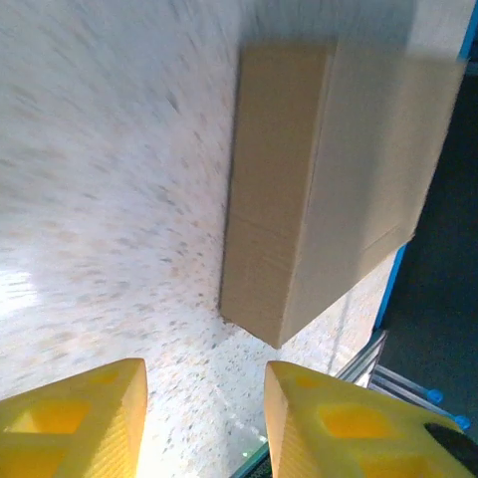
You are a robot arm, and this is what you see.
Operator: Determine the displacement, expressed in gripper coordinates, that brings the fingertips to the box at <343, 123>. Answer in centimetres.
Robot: It's 5.7 centimetres to the right, 4.2 centimetres up and 10.0 centimetres forward in the gripper's frame.
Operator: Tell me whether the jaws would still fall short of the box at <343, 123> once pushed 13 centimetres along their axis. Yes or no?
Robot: no
